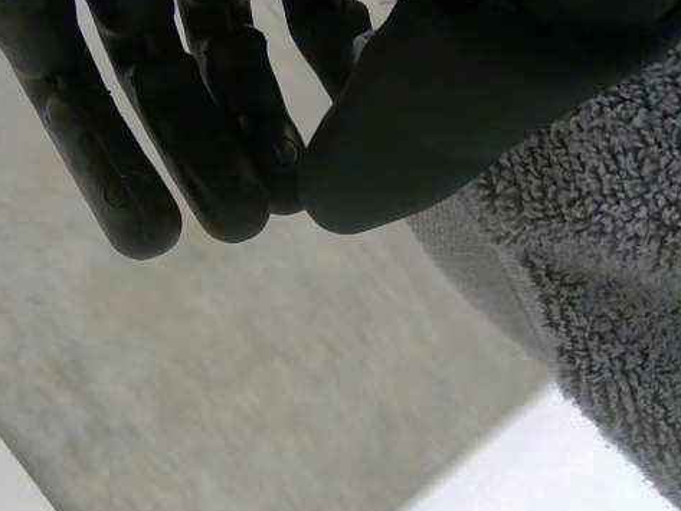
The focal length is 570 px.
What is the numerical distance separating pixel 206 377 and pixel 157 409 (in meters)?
0.067

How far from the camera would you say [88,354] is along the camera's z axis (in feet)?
2.096

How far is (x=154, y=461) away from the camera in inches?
25.45

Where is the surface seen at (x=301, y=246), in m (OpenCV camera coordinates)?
(-0.048, -0.011, 0.688)

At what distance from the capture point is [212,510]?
655mm

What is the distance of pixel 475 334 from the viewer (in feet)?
2.365

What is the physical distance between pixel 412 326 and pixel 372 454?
0.534 feet

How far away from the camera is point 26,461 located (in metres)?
0.621

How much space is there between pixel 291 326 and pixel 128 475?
0.257m

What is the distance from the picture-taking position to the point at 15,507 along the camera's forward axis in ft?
1.928

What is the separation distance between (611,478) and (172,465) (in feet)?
1.513

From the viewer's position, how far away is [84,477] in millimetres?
632

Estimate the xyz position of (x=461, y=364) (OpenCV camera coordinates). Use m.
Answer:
(0.149, 0.136, 0.716)

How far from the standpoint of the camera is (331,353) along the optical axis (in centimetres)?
68.8
